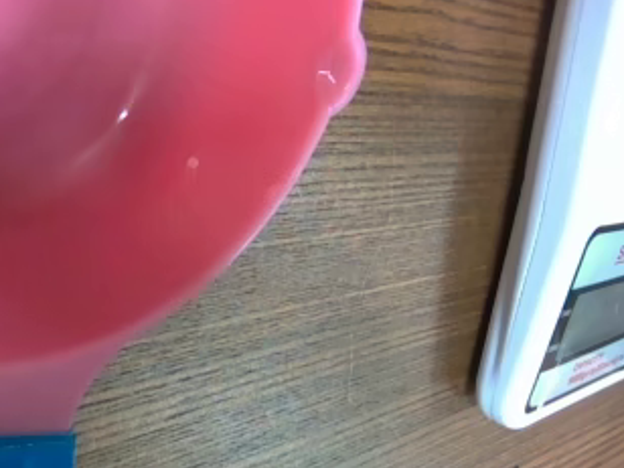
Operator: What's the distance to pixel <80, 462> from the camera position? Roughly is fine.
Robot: It's about 11 centimetres away.
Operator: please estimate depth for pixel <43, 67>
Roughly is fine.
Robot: The depth is 9 centimetres.
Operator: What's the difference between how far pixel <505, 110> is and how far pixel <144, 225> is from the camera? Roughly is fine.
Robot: Something like 10 centimetres.
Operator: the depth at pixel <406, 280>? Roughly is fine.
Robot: Somewhere near 17 centimetres.
